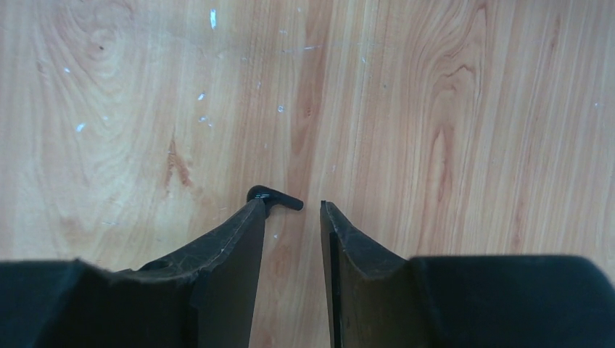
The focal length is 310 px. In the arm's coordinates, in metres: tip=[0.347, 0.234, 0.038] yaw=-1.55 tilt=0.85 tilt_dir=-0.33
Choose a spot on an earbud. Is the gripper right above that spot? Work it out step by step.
Earbud: pixel (273, 198)
Where the gripper would land: (279, 201)
Offset right in the image ≈ -0.003 m
Offset up in the image ≈ 0.003 m
Image right, in the arm's axes = (cos(yaw), sin(yaw)) = (cos(-1.55), sin(-1.55)) = (0.021, -1.000)
Image up, in the arm's axes = (-sin(yaw), cos(yaw)) = (1.000, 0.021)
Move = offset right * image right + offset up * image up = -0.003 * (0.021, -1.000) + 0.003 * (1.000, 0.021) = (0.003, 0.003) m
Goal = tip + move = (0.347, 0.234) + (0.003, 0.003) = (0.350, 0.237) m
Length of the move = sqrt(0.003^2 + 0.003^2) = 0.004 m
Lined up (within 0.02 m)? 0.004 < 0.02, so yes
